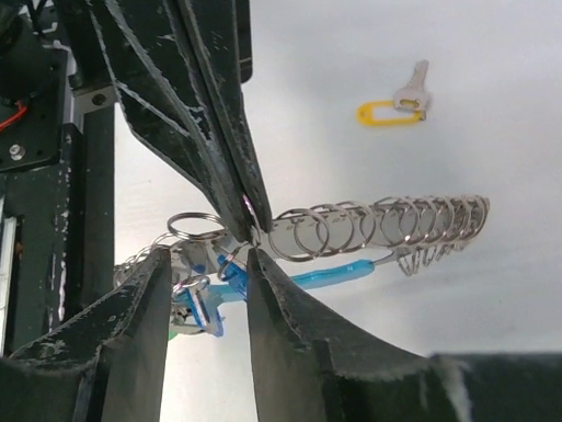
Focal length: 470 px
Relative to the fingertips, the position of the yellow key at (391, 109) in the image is higher.
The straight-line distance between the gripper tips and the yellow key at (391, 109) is 28 cm.
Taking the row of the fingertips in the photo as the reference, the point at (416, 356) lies below it.
